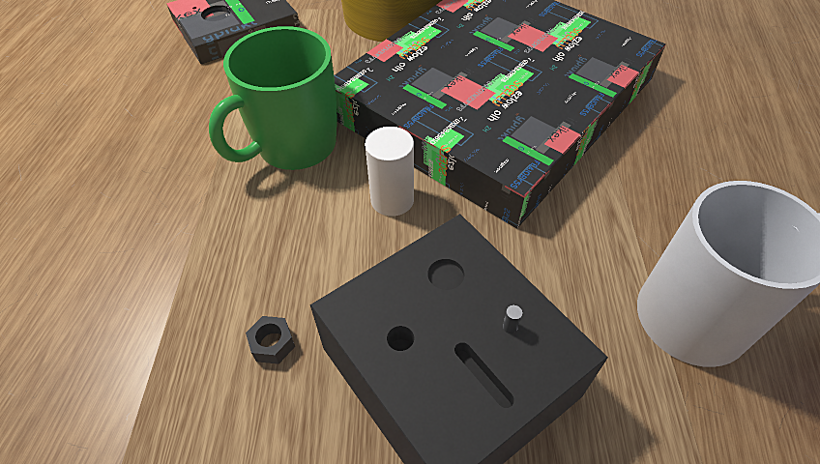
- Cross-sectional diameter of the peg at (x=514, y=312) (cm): 0.8
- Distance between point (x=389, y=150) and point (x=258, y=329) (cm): 14.6
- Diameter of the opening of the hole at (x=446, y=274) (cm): 2.1
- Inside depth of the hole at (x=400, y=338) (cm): 1.6
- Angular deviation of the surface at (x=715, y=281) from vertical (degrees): 0
